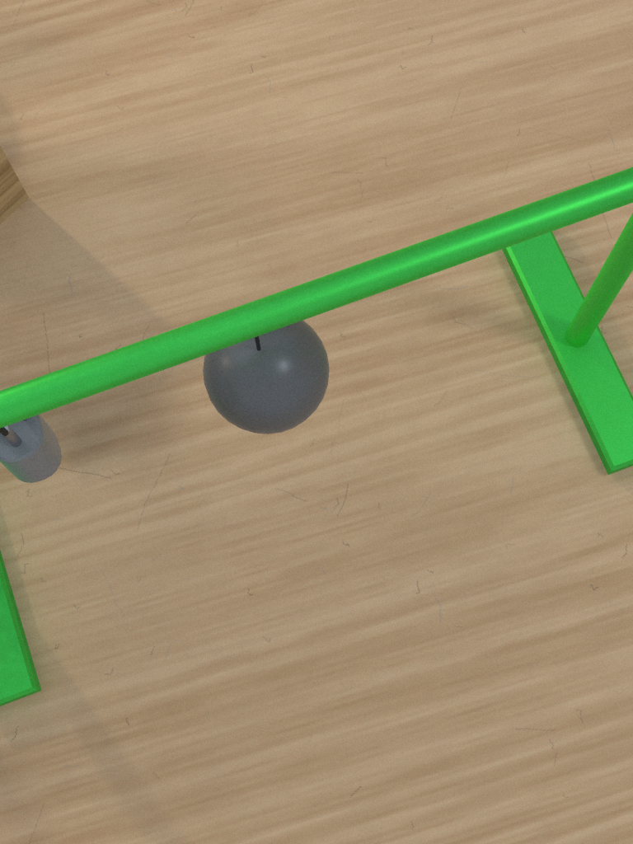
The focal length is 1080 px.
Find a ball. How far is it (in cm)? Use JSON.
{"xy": [269, 379], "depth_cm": 45.9}
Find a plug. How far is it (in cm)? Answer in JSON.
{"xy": [30, 450], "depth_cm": 45.7}
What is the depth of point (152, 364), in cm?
41.8
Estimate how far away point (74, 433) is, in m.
0.62
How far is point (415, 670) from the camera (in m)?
0.58
